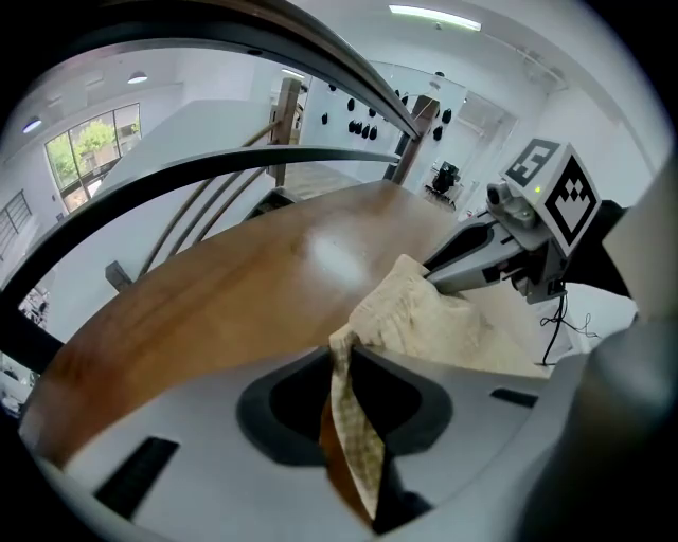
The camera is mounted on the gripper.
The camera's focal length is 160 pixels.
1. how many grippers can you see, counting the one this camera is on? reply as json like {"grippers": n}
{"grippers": 2}
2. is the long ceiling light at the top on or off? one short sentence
the long ceiling light is on.
3. I'd like the distance from the camera to the spot at (424, 317). (in centimeters) Tell me briefly.
Around 13.5 cm.
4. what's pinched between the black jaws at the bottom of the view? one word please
cloth
5. Between the surface at (272, 169) and the spot at (424, 317), how far is it in centimeters? Tell me briefly.
Somewhere around 217.9 cm.
